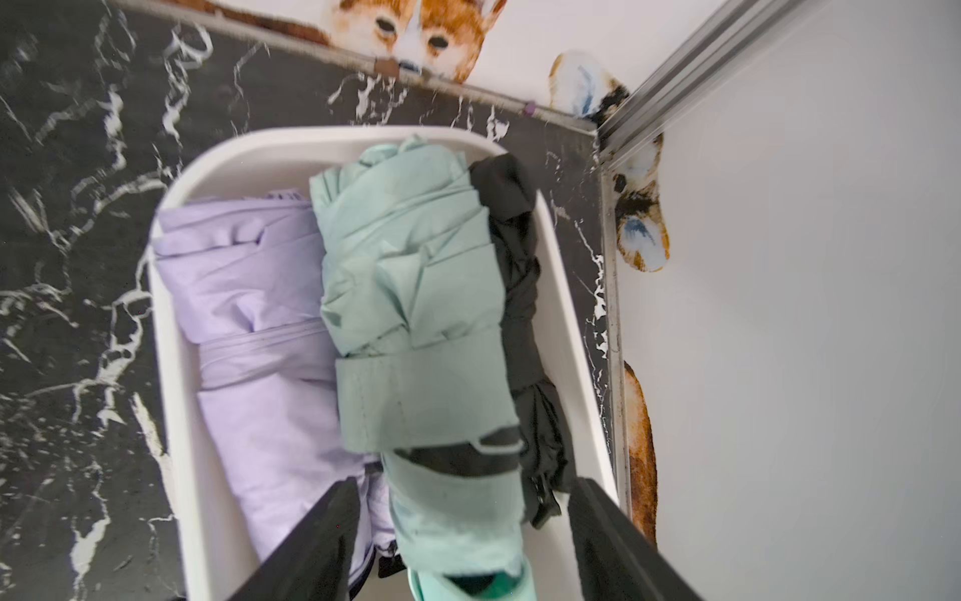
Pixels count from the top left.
[request] Estimate the straight-line distance from the gripper tips to the white storage box at pixel [272, 159]. (in centimetres)
[reply] 14.6
